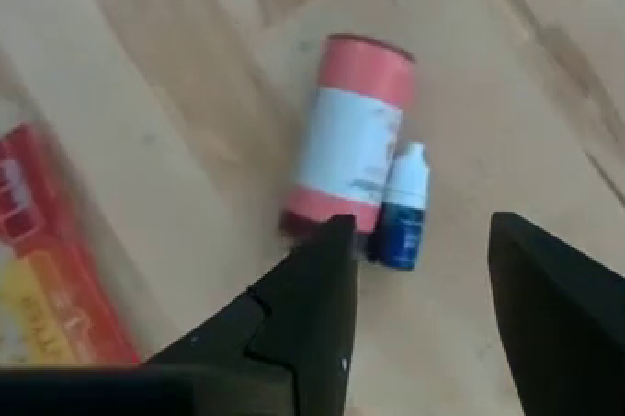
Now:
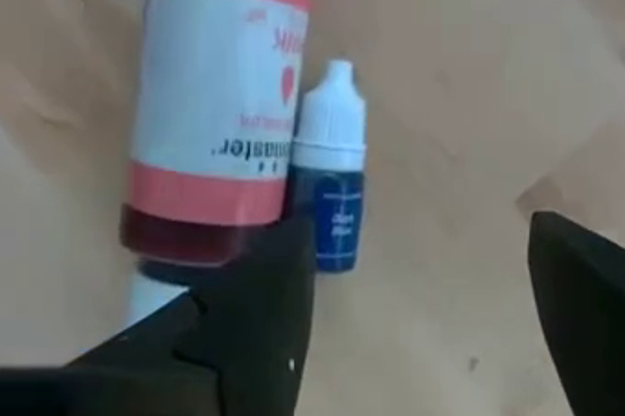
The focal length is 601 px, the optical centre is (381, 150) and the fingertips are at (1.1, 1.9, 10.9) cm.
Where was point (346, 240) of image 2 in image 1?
[411, 251]
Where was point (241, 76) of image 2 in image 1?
[366, 143]
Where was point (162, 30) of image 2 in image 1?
[325, 113]
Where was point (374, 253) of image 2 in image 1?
[426, 262]
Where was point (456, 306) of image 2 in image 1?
[476, 307]
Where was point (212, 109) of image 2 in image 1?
[348, 160]
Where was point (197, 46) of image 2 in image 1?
[344, 125]
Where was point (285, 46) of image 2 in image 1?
[391, 130]
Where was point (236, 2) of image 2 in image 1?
[368, 103]
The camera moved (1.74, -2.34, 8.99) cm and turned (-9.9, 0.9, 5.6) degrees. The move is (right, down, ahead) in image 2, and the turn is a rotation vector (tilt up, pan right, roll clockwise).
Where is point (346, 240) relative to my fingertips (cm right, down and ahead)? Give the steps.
Match in image 1: (411, 251)
Lens distortion: small
Without the rotation = (411, 251) rotated by (9.9, -0.9, -5.6) degrees = (406, 143)
Parallax in y = 143 − 240 = -97 px
Pixels from centre = 143 − 150 = -7 px
Depth = (focal length × move down − pixels from centre × move ahead) ÷ parallax = (601 × (-2.34) − (-7) × 8.99) ÷ (-97) = (-1406.34 − (-62.93)) ÷ (-97) = -1343.41 ÷ (-97) = 13.8 cm
Right of the camera = (x − centre x) × depth ÷ focal length = (346 − 381) × 13.8 ÷ 601 = -0.8 cm
Down from the camera = (y − centre y) × depth ÷ focal length = (240 − 150) × 13.8 ÷ 601 = 2.1 cm
From the fingertips = (right, down, depth) − fingertips = (-0.8, 2.1, 13.8) − (1.1, 1.9, 10.9) = (-1.9, 0.2, 2.9) cm
Would the fingertips close on that exact spot? no
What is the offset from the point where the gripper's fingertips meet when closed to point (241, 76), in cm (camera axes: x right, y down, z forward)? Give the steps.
Match in image 1: (366, 143)
Lens distortion: small
Without the rotation = (366, 143) rotated by (9.9, -0.9, -5.6) degrees = (350, 40)
Parallax in x = 350 − 241 = 109 px
Pixels from centre = 350 − 381 = -31 px
Depth = (focal length × move right − pixels from centre × move ahead) ÷ parallax = (601 × 1.74 − (-31) × 8.99) ÷ 109 = (1045.74 − (-278.69)) ÷ 109 = 1324.43 ÷ 109 = 12.2 cm
Right of the camera = (x − centre x) × depth ÷ focal length = (241 − 381) × 12.2 ÷ 601 = -2.8 cm
Down from the camera = (y − centre y) × depth ÷ focal length = (76 − 150) × 12.2 ÷ 601 = -1.5 cm
From the fingertips = (right, down, depth) − fingertips = (-2.8, -1.5, 12.2) − (1.1, 1.9, 10.9) = (-3.9, -3.4, 1.3) cm
Would the fingertips close on that exact spot? no
